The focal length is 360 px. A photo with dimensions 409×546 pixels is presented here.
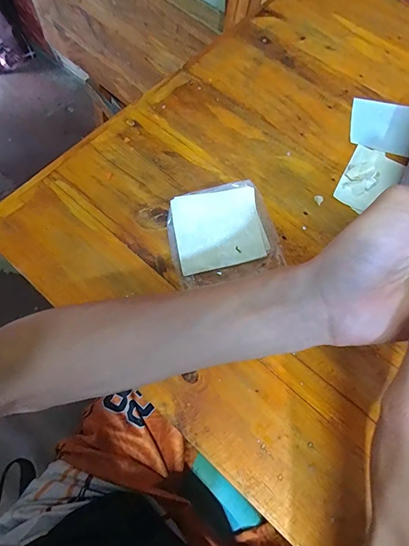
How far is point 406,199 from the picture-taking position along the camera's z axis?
0.618 feet

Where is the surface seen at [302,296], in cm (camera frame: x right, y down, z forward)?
(5.9, 1.4, 21.6)

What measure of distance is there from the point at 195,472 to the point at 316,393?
1.191 feet

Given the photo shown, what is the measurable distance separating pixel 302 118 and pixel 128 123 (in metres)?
0.199

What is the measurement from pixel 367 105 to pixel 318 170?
11.3 centimetres

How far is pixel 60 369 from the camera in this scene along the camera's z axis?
0.825ft

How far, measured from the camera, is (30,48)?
4.539 ft

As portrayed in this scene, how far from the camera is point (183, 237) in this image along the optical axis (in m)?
0.331

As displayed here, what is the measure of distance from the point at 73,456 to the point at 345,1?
0.719 meters

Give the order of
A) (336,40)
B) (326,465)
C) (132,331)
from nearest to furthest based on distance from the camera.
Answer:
(132,331)
(326,465)
(336,40)

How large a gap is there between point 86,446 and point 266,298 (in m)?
0.389

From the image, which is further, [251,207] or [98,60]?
[98,60]

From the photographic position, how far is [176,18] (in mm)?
671

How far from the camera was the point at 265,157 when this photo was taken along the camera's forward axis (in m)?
0.391

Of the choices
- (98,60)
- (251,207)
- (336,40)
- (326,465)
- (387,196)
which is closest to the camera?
(387,196)

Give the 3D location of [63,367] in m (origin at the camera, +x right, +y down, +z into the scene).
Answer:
(-0.098, 0.066, 0.250)

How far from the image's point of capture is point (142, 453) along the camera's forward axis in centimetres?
49.0

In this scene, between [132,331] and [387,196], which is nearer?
[387,196]

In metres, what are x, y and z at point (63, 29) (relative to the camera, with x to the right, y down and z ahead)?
(-0.363, -0.625, 0.923)

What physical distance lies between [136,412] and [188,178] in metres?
0.329

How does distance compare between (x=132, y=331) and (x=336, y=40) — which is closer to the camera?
(x=132, y=331)

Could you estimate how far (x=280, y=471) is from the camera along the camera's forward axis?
0.923ft

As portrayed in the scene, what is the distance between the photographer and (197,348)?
240mm
